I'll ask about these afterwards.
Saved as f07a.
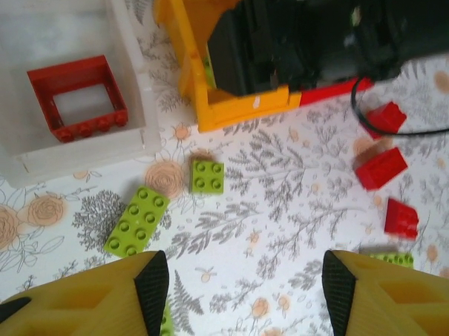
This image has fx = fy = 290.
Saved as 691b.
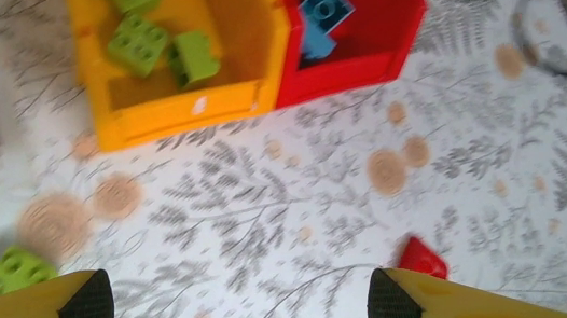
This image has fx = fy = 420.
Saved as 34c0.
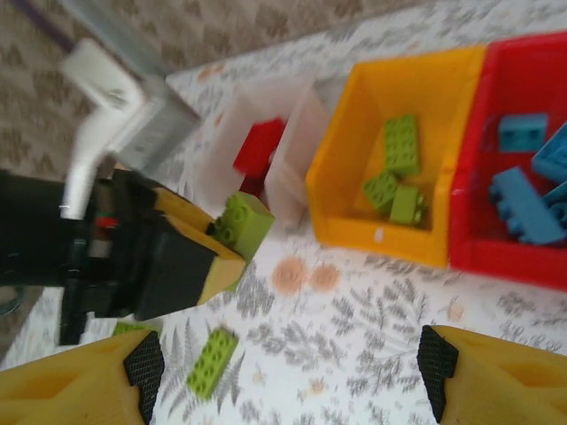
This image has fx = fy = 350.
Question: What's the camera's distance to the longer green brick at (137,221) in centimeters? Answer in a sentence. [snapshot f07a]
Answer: Relative to the camera, the longer green brick at (137,221) sits at a depth of 25.7 centimeters.

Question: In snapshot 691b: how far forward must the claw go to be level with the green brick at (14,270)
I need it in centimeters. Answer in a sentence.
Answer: Ignoring sideways offset, the green brick at (14,270) is ahead of the fingertips along the gripper's pointing direction by 10.2 centimeters.

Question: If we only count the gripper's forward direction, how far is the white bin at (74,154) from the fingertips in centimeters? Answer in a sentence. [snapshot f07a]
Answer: The approach-axis offset between the TCP and the white bin at (74,154) is 14.2 centimeters.

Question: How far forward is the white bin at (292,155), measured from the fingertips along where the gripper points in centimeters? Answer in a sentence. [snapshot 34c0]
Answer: The gripper's remaining advance to be level with the white bin at (292,155) is 27.6 centimeters.

